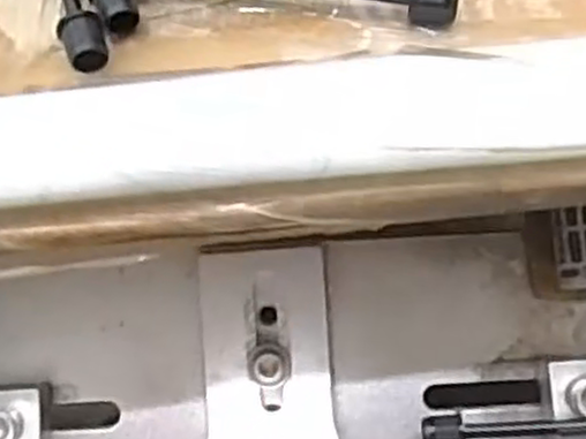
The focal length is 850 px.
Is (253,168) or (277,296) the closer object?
(253,168)

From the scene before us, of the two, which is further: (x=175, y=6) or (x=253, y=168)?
(x=175, y=6)

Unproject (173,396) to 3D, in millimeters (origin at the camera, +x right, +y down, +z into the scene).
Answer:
(-36, 53, 260)

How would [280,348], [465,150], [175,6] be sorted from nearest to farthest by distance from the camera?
1. [465,150]
2. [175,6]
3. [280,348]

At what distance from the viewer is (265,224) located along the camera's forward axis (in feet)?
0.627

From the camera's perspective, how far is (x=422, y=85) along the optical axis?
18.2 cm

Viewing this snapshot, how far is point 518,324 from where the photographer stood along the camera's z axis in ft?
0.861

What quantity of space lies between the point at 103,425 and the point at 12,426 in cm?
2.7

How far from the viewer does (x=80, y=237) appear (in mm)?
192

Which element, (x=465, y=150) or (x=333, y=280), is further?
(x=333, y=280)

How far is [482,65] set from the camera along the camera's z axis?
183mm

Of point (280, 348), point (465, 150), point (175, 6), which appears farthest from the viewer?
point (280, 348)

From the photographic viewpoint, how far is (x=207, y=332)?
25.8 centimetres

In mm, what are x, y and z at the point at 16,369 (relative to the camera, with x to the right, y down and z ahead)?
(-86, 46, 267)

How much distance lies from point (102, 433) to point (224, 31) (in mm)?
130

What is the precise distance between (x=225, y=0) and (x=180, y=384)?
0.384 feet

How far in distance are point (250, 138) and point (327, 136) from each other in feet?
0.055

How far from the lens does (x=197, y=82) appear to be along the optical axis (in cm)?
18.8

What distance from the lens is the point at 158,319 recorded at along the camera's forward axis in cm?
26.3

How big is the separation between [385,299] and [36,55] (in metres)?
0.126

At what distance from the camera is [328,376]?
258 mm

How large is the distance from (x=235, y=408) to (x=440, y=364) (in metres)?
0.063

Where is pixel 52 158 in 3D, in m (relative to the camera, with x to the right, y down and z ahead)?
(-0.053, -0.014, 0.186)
